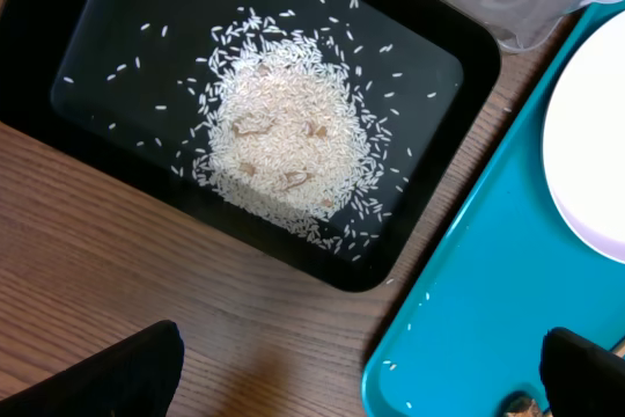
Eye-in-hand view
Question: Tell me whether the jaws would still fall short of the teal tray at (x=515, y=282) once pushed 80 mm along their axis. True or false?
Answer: True

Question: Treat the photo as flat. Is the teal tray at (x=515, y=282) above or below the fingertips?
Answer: The teal tray at (x=515, y=282) appears above the fingertips in the photo.

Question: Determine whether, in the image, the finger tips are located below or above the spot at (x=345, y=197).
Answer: In the image, the finger tips are below the spot at (x=345, y=197).

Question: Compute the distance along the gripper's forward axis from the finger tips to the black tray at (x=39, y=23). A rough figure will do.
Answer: That'd be 18 cm.

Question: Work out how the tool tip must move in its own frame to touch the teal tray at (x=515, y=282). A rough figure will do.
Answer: The TCP reaches the teal tray at (x=515, y=282) after a tool-frame translation of 12 cm right, 11 cm down and 17 cm forward.

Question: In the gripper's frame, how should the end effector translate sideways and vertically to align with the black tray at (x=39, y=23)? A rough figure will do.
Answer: The gripper should go 20 cm left and 7 cm up.

